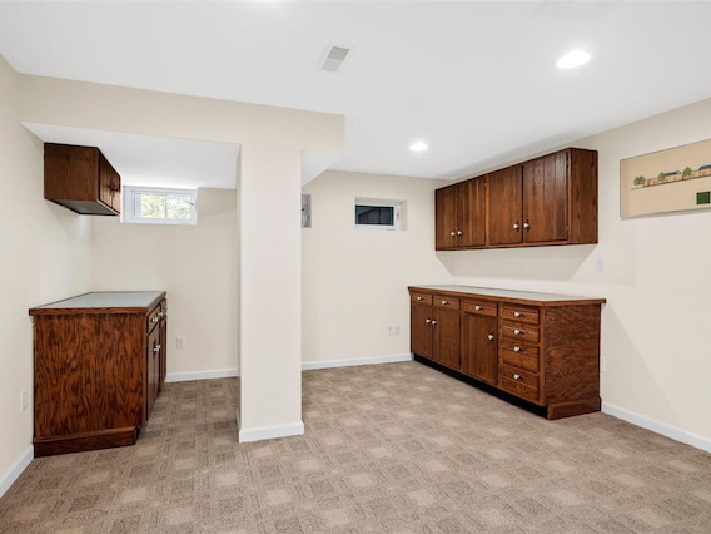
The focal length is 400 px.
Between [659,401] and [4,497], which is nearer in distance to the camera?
[4,497]

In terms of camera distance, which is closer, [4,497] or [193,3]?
[193,3]

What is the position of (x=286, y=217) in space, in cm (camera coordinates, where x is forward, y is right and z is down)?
(286, -50, -35)

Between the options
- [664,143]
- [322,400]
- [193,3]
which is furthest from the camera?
[322,400]

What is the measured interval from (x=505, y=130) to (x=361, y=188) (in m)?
1.95

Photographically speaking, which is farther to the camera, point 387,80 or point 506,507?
point 387,80

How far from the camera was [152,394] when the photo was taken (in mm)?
3079

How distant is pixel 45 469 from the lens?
2356mm

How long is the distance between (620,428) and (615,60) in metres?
2.55

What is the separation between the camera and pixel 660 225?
2.97 m

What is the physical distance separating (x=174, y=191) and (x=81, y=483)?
2994mm

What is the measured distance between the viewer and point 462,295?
13.5 ft

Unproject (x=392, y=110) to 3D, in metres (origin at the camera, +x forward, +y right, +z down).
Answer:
(2.93, 0.27, -1.14)

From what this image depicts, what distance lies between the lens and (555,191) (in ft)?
11.3

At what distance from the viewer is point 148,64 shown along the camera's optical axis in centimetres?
223

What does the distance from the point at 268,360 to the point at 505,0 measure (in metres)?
2.46

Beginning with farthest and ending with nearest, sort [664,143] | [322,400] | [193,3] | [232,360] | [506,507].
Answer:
[232,360] → [322,400] → [664,143] → [506,507] → [193,3]

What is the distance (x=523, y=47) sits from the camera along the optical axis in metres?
2.06

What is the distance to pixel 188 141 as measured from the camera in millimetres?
2679

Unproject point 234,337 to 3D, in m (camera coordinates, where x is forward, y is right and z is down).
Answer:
(4.38, -1.33, 0.78)

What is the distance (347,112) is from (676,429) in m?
3.26

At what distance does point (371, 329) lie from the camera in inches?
194

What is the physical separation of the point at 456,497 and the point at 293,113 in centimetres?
264
